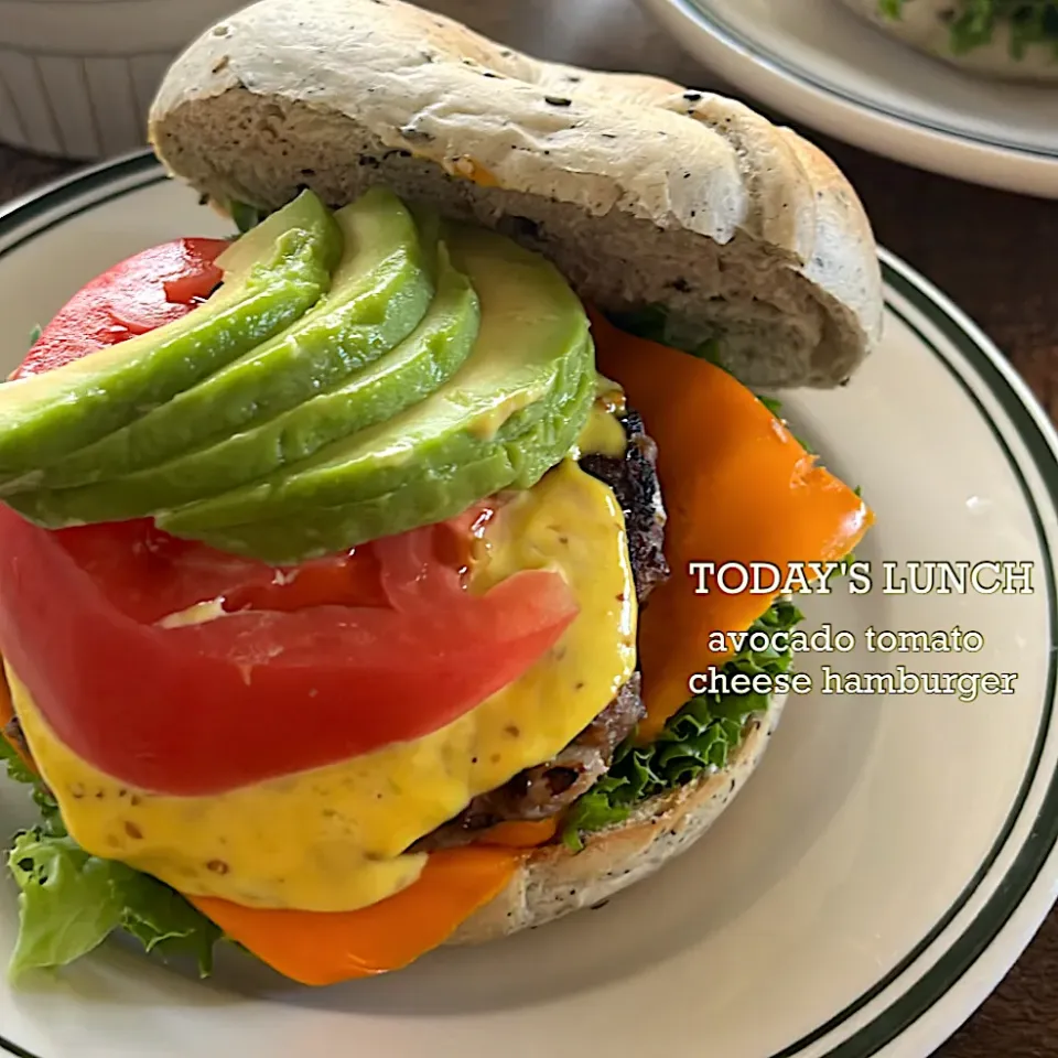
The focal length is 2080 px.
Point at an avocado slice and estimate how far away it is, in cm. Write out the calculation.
Position in the image: (288, 427)
Edges: (30, 519), (476, 327)
Size in the image = sqrt((476 - 30)**2 + (519 - 327)**2) = 486 px
Real size ~ 6.3 cm
Distance from the camera = focal length * real size / size in the image = 2080 * 6.3 / 486 = 27.0 cm
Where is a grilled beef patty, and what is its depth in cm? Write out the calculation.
Position in the image: (625, 705)
Edges: (522, 821), (655, 444)
Size in the image = sqrt((655 - 522)**2 + (821 - 444)**2) = 400 px
Real size ~ 5.8 cm
Distance from the camera = focal length * real size / size in the image = 2080 * 5.8 / 400 = 30.2 cm
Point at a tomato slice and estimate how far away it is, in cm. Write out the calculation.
Position in the image: (129, 301)
Edges: (10, 376), (226, 246)
Size in the image = sqrt((226 - 10)**2 + (376 - 246)**2) = 252 px
Real size ~ 3.7 cm
Distance from the camera = focal length * real size / size in the image = 2080 * 3.7 / 252 = 30.5 cm
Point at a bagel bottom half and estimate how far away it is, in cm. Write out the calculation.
Position in the image: (618, 848)
Edges: (450, 943), (784, 702)
Size in the image = sqrt((784 - 450)**2 + (943 - 702)**2) = 412 px
Real size ~ 6.1 cm
Distance from the camera = focal length * real size / size in the image = 2080 * 6.1 / 412 = 30.8 cm
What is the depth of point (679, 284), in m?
0.326
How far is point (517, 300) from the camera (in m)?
0.297
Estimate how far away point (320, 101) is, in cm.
29.1
